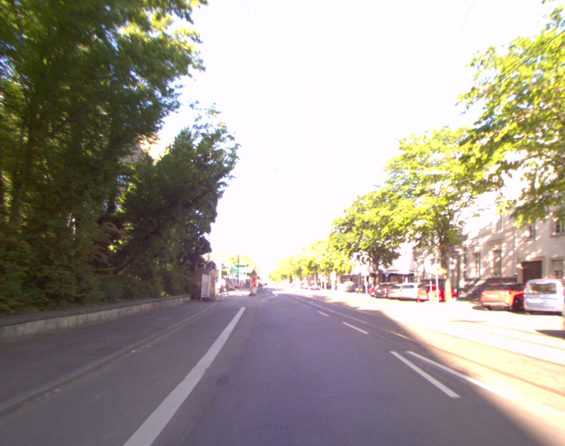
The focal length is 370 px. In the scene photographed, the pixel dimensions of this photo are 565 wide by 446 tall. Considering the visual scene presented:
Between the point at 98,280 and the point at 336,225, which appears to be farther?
the point at 336,225

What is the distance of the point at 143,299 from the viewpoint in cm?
1798

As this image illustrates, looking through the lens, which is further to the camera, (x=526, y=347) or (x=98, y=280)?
(x=98, y=280)

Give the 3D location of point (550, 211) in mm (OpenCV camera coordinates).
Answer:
(14506, -527, 20240)

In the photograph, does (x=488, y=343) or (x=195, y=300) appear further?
(x=195, y=300)

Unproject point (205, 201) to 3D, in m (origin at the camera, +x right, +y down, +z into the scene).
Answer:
(-3.18, -0.80, 16.01)

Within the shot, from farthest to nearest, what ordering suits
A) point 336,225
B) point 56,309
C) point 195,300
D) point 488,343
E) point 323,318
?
point 336,225 → point 195,300 → point 323,318 → point 56,309 → point 488,343

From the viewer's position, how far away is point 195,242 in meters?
28.3

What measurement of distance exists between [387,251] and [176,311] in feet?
91.1

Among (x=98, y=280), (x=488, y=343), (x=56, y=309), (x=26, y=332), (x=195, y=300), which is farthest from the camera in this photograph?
(x=195, y=300)

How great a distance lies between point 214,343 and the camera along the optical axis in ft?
32.3

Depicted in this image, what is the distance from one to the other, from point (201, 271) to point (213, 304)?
5.62m

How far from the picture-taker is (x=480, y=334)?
11.7 metres

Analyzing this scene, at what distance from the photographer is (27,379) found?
5969 millimetres

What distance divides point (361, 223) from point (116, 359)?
3399cm

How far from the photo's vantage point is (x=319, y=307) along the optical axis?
77.8 feet

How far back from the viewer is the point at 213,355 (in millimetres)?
8295

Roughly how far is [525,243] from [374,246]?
15.6 m

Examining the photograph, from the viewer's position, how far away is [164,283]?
23.1 m

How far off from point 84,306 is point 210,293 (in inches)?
665

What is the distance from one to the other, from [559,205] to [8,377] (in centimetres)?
2361

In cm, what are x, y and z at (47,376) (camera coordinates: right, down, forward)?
(-408, 266, 622)

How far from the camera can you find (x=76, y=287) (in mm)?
11678
